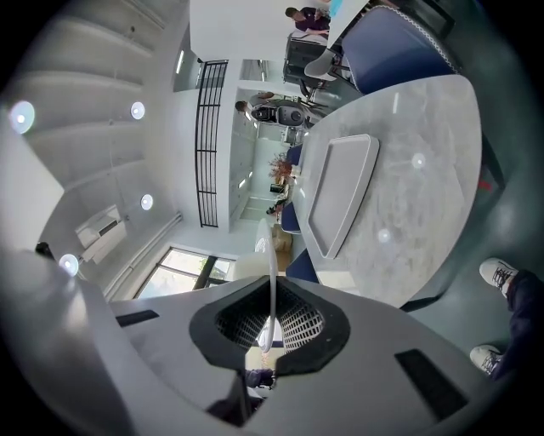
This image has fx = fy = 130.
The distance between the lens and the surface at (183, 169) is 396 centimeters.
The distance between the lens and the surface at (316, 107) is 231 centimeters.
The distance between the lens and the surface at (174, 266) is 360 centimeters.
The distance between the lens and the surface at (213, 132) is 348 centimeters.
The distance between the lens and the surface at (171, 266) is 356 centimeters.
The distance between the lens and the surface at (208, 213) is 496 centimeters.
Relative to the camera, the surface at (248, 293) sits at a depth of 8 centimeters.
